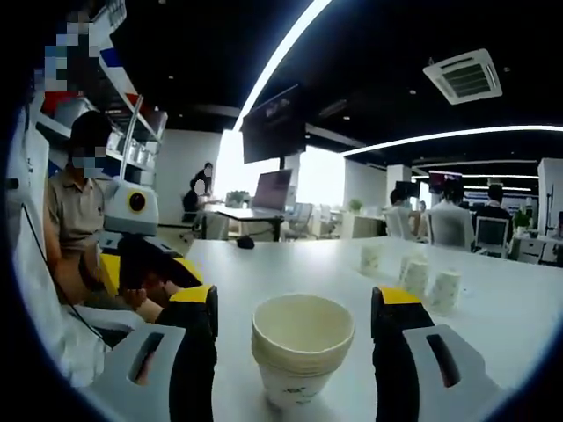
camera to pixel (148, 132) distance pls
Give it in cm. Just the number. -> 213.5
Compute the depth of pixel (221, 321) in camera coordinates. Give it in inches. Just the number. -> 9.3
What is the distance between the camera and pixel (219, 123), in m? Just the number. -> 4.408
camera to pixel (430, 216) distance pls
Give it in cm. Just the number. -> 124.4
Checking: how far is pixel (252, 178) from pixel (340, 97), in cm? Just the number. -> 300.3
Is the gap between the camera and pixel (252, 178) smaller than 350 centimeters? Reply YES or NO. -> NO.
